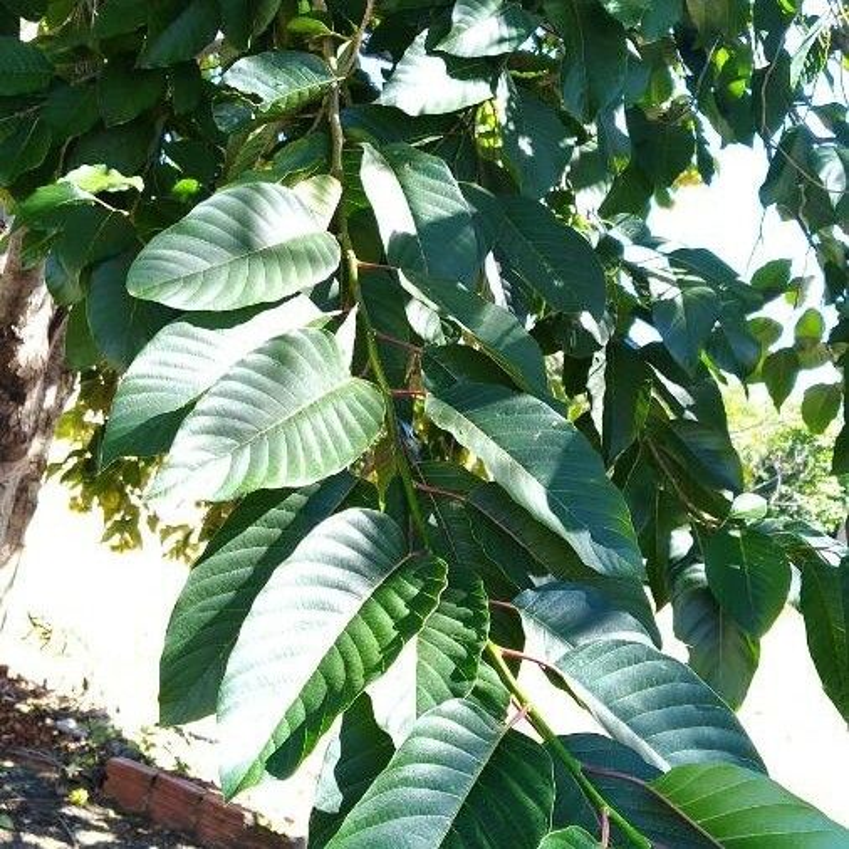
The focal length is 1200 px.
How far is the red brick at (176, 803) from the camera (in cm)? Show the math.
Endpoints: (149, 796), (200, 811)
Real span ≈ 16.3 cm
Apparent span = √((200 - 149)² + (811 - 796)²) = 53 px
Depth = focal length · real span / apparent span = 1200 · 16.3 / 53 = 369.1 cm
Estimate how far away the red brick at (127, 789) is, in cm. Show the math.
Endpoints: (104, 778), (151, 792)
Real span ≈ 15.2 cm
Apparent span = √((151 - 104)² + (792 - 778)²) = 49 px
Depth = focal length · real span / apparent span = 1200 · 15.2 / 49 = 372.2 cm
